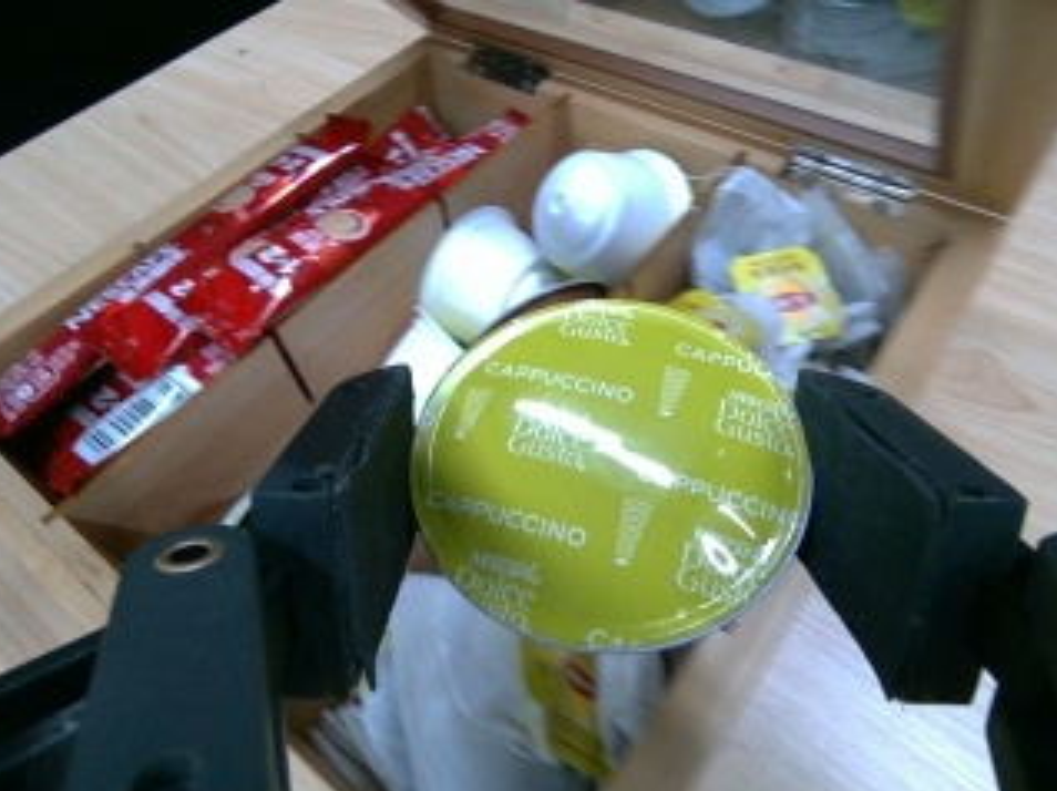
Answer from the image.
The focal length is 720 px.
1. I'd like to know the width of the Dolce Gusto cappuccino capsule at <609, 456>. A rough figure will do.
The Dolce Gusto cappuccino capsule at <609, 456> is approximately 5 centimetres in width.
